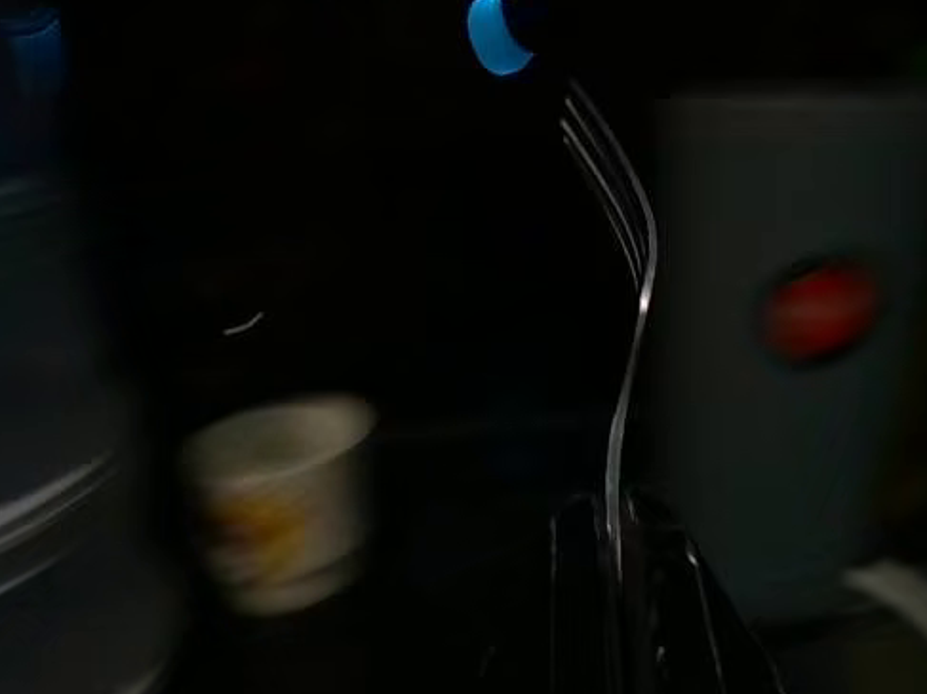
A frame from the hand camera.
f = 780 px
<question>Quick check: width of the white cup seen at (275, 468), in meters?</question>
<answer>The physical width of the white cup seen at (275, 468) comes out to 0.077 m.</answer>
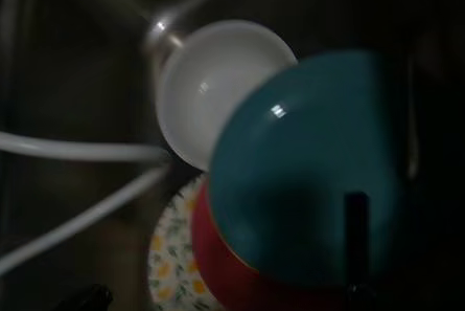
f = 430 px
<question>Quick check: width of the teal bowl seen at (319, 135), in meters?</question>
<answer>The physical width of the teal bowl seen at (319, 135) comes out to 0.163 m.</answer>
